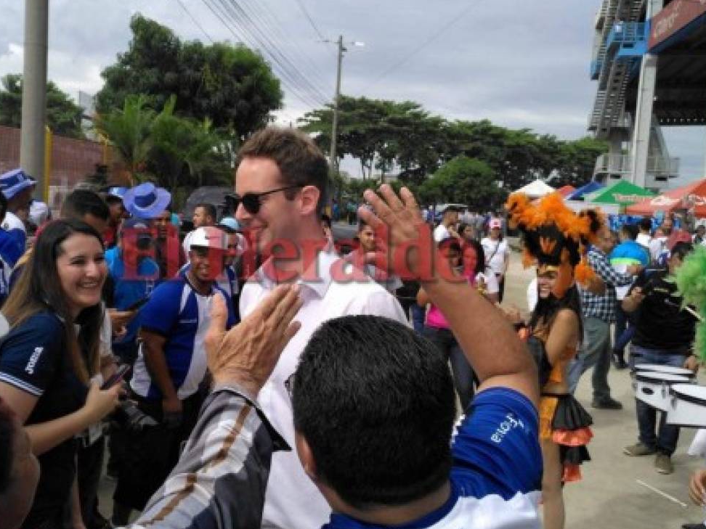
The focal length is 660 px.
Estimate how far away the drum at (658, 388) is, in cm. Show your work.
Endpoints: (633, 380), (692, 380)
Physical size ≈ 38.7 cm
Size in the image = 692 − 633 = 59 px
Depth = focal length × physical size / size in the image = 660 × 38.7 / 59 = 432.9 cm
